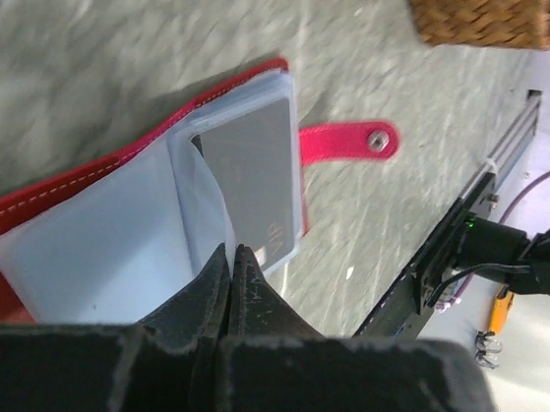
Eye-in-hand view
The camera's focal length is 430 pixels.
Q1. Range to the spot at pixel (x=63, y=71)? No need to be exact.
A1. 13 cm

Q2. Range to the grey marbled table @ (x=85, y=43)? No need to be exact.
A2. 13 cm

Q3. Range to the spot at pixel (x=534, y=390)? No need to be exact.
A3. 129 cm

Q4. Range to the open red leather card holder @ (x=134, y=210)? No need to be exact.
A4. 15 cm

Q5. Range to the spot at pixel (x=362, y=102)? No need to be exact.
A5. 27 cm

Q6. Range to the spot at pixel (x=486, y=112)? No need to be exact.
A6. 47 cm

